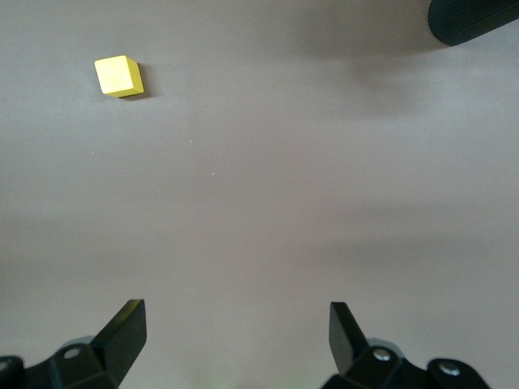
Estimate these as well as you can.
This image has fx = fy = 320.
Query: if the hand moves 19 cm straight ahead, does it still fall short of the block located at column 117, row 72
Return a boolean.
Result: true
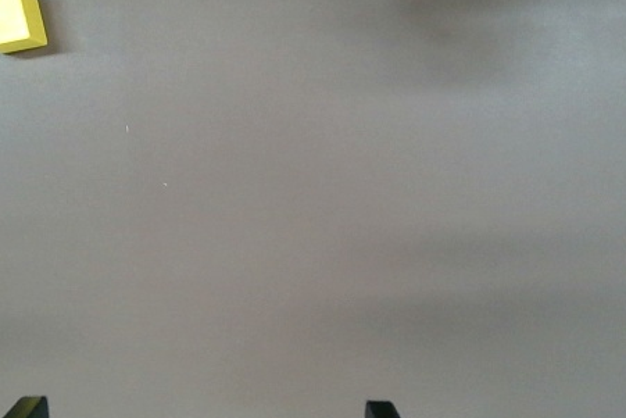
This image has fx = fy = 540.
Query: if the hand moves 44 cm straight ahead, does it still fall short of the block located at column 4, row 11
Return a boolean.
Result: false
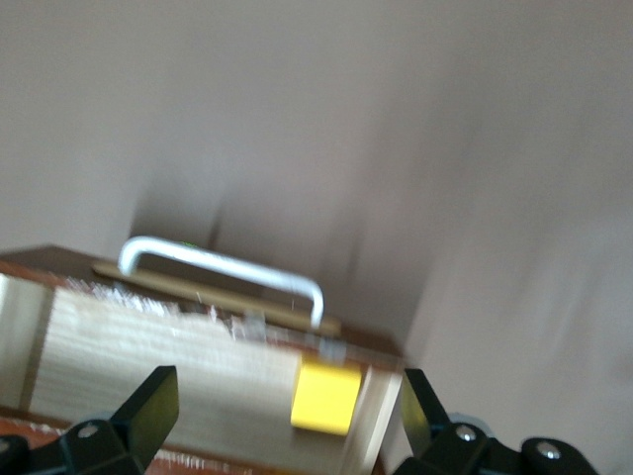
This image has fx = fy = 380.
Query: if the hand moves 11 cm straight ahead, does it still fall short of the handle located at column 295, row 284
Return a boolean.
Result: true
